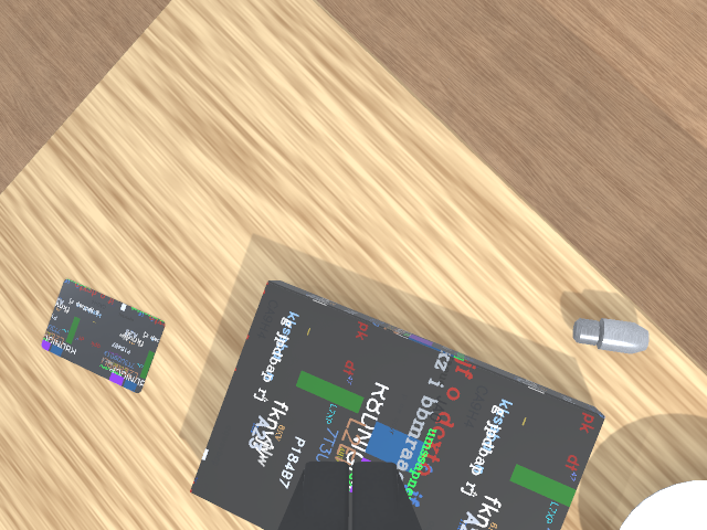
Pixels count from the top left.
Relative to the camera, is the card at (103, 335) farther off than point (654, 372)?
Answer: Yes.
Relative to the camera, is point (628, 504) farther off than point (703, 12)?
Answer: No.
At what distance from the camera does the book at (393, 410) appear?
Answer: 32.7 cm.
Tell me the distance from the viewpoint to the plug at (611, 335).
Answer: 31.1 cm.
camera to point (675, 370) distance pls
Answer: 32.0 cm.
